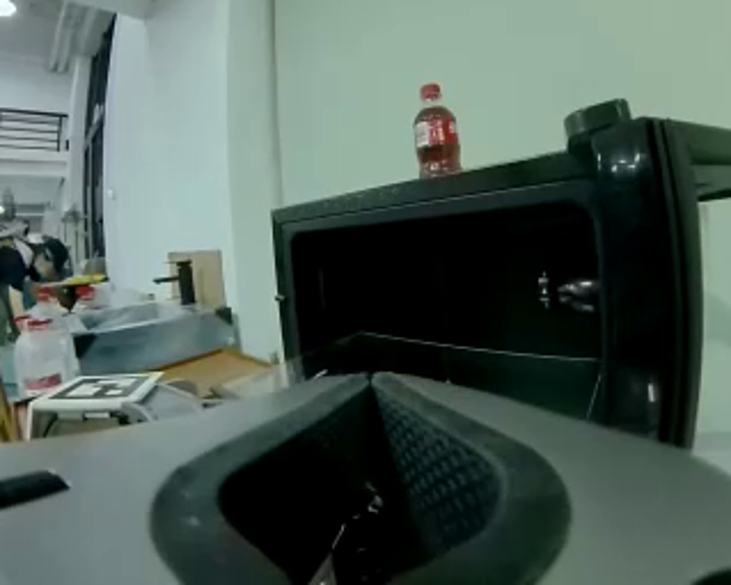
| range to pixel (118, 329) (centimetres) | 89.2 |
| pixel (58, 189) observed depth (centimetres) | 429.8 |
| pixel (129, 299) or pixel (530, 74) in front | pixel (530, 74) |
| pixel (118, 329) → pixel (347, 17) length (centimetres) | 120.9 |
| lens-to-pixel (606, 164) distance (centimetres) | 14.8 |
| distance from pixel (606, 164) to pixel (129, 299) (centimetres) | 228.1 |
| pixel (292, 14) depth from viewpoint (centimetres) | 106.2 |
